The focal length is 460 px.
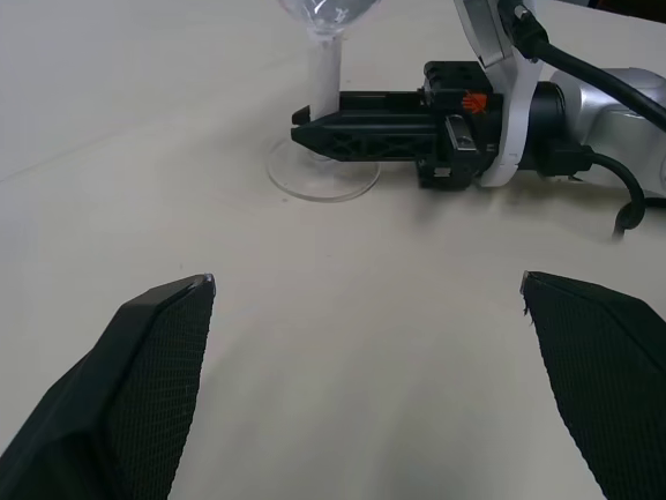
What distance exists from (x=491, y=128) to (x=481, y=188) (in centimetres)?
5.0

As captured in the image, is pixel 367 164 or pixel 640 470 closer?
pixel 640 470

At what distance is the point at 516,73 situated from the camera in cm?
19.9

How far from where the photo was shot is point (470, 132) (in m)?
0.227

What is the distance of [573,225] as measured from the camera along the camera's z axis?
24.9 centimetres

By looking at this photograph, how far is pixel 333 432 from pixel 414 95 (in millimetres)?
181

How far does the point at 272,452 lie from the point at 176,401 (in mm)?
82

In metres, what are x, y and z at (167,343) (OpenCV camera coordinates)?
(-0.027, 0.016, 0.076)

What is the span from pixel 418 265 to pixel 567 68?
0.340 feet

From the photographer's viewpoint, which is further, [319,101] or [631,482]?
[319,101]

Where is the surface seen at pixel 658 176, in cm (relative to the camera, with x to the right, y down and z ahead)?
(16.7, -3.8, 23.0)

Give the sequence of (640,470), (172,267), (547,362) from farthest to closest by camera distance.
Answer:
(172,267) > (547,362) > (640,470)

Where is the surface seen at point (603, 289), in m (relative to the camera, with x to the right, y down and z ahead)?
(0.050, 0.007, 0.083)

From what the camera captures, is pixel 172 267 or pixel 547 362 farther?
pixel 172 267

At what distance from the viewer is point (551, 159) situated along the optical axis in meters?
0.228

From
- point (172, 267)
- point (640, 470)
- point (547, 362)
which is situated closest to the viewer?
point (640, 470)

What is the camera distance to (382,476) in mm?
149

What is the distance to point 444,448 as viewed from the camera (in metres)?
0.155

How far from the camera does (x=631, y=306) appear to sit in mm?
75

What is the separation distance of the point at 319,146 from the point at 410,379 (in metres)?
0.134

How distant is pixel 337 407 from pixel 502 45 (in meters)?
0.163

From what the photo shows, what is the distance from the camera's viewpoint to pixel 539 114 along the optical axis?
232mm

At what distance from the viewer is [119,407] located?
2.38 inches
